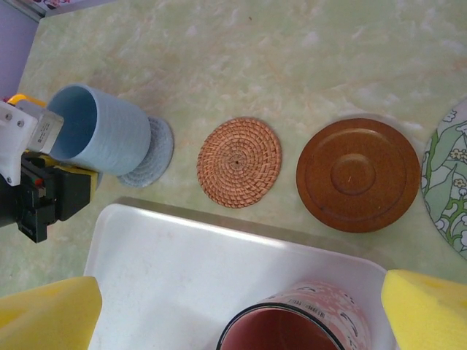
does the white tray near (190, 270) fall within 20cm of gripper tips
no
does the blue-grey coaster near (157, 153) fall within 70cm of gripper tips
yes
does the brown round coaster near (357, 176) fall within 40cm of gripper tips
yes
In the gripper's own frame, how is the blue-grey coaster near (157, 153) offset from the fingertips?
left: 10.9cm; down: 6.3cm; forward: 29.6cm
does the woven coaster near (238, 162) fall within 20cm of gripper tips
no
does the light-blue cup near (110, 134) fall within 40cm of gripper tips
yes
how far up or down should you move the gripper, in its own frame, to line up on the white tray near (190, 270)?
down: 16.9cm
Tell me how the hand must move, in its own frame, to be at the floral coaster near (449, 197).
right: 17.8cm; down: 4.4cm; forward: 13.8cm
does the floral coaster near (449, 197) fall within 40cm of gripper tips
yes
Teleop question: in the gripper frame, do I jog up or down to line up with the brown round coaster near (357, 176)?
down
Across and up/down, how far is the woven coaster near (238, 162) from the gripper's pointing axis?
right: 0.2cm; down: 5.3cm
